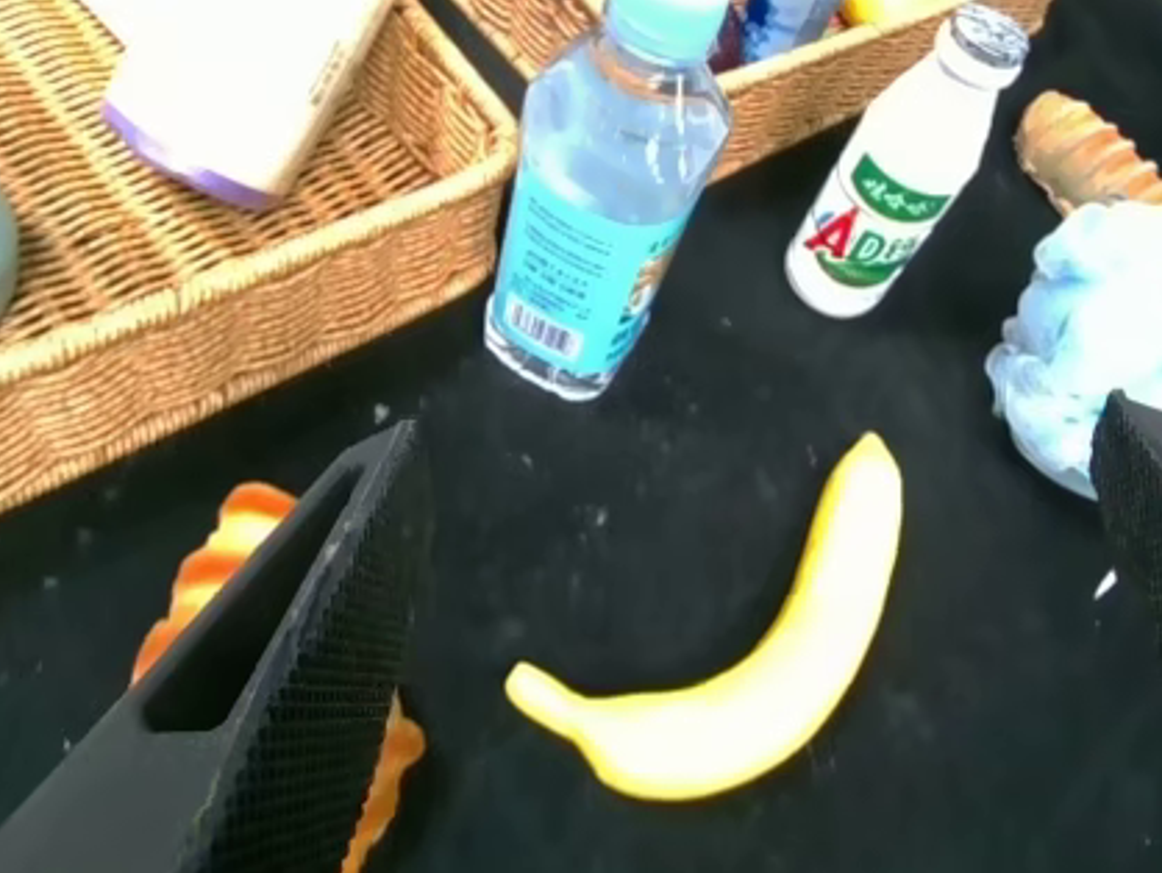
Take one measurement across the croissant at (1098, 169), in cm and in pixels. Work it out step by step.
Physical size ≈ 5.3 cm
Edges: (1059, 209), (1128, 140)
Size in the image = √((1128 - 1059)² + (209 - 140)²) = 98 px
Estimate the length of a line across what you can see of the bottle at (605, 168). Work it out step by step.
Physical size ≈ 5.5 cm
Edges: (524, 133), (690, 205)
Size in the image = √((690 - 524)² + (205 - 133)²) = 181 px
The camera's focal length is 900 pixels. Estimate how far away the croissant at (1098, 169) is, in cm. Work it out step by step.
Distance from the camera = focal length × physical size / size in the image = 900 × 5.3 / 98 = 48.7 cm
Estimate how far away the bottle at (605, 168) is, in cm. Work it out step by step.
Distance from the camera = focal length × physical size / size in the image = 900 × 5.5 / 181 = 27.3 cm
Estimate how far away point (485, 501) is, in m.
0.33
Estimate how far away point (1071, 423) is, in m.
0.38
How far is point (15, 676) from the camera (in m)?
0.26
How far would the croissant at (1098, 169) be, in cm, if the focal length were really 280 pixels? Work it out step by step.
Distance from the camera = focal length × physical size / size in the image = 280 × 5.3 / 98 = 15.1 cm
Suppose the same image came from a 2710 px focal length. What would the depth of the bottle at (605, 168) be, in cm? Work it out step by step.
Distance from the camera = focal length × physical size / size in the image = 2710 × 5.5 / 181 = 82.3 cm
